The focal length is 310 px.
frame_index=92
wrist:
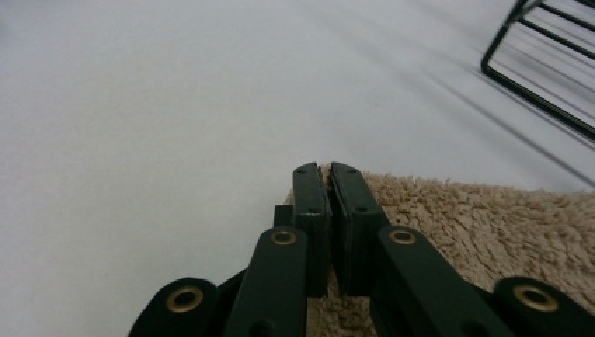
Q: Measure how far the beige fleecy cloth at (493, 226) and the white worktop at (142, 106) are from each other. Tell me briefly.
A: About 0.169m apart.
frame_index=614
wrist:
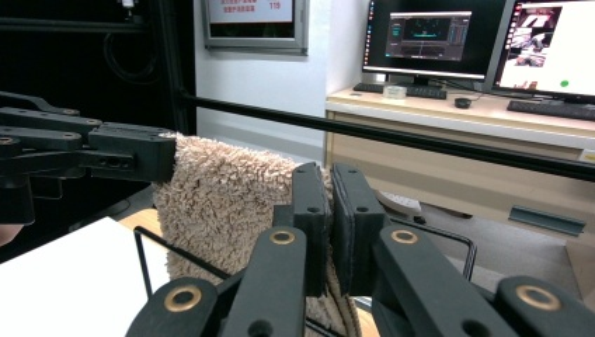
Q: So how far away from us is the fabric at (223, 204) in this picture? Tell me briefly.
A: Depth: 0.157m.
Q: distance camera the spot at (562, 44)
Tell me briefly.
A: 1.195m from the camera.
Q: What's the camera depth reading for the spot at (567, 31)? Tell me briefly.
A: Close to 1.174m.
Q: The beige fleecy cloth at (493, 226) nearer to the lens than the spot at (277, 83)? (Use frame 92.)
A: yes
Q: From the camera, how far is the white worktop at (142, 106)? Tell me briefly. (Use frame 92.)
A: 0.162m or so.
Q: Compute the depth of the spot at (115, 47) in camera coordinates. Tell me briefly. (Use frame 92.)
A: It's about 0.187m away.
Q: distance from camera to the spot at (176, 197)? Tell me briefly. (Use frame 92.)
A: Estimated at 0.135m.
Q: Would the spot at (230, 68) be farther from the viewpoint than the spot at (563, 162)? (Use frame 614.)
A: yes
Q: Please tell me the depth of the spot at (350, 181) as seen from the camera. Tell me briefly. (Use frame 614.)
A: Maybe 0.096m.
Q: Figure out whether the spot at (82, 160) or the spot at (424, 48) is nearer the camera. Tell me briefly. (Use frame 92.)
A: The spot at (82, 160) is nearer.
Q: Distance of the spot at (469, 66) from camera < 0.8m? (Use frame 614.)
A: no
